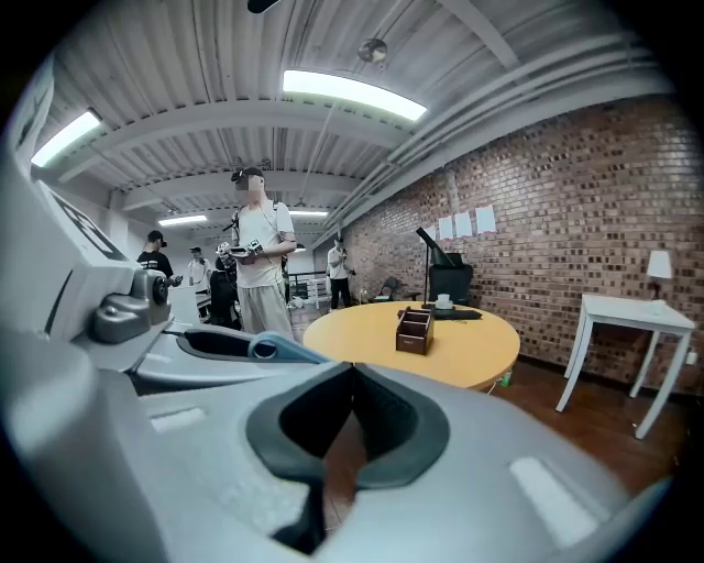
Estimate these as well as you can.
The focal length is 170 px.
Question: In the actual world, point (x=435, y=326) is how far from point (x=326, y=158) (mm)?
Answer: 3142 millimetres

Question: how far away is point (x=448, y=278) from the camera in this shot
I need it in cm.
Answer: 169.6 centimetres

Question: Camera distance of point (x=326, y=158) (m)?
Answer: 2.573 metres

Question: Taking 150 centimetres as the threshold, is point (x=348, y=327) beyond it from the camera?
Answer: No

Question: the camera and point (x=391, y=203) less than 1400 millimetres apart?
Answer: No

